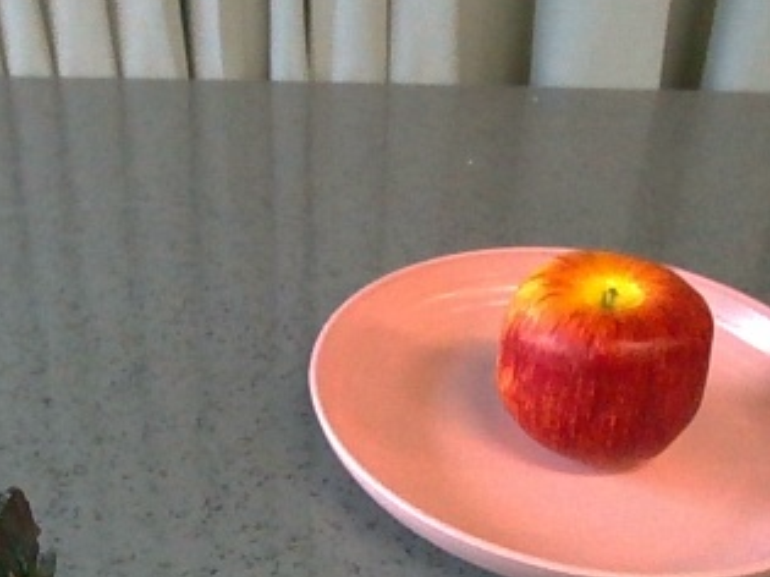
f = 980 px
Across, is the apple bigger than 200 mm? no
